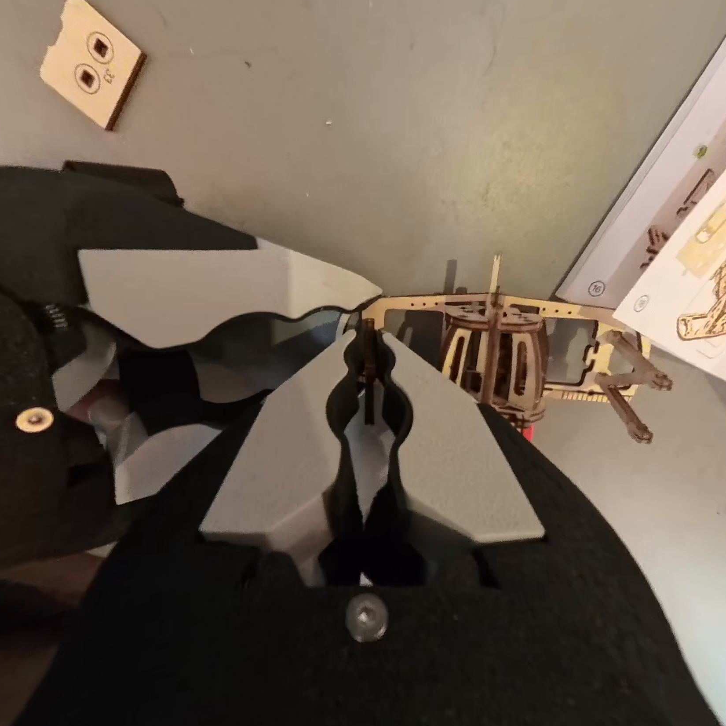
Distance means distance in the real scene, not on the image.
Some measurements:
Straight-line distance, the spot at pixel (x=562, y=560) to the spot at pixel (x=509, y=195): 13.3 cm.
Depth-wise, of the spot at pixel (x=562, y=560) and the spot at pixel (x=403, y=348), the nearer is the spot at pixel (x=562, y=560).
Looking through the camera, the spot at pixel (x=288, y=112) is about 13.4 cm away.
